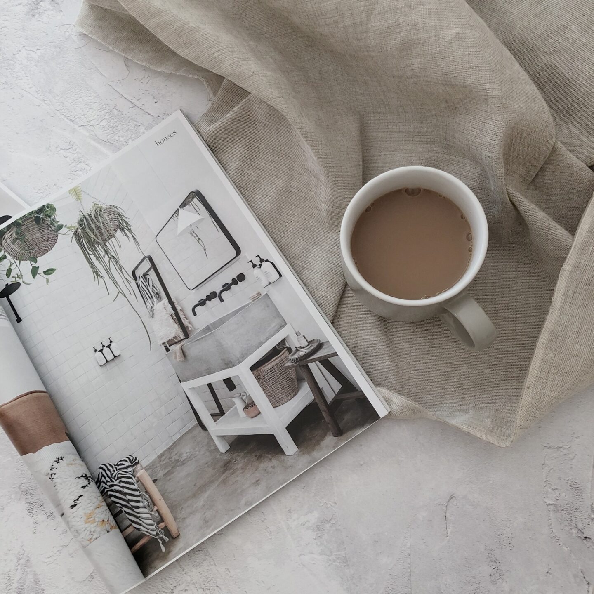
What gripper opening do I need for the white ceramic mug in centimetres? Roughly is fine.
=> 9
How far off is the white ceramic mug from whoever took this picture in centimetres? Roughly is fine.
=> 36
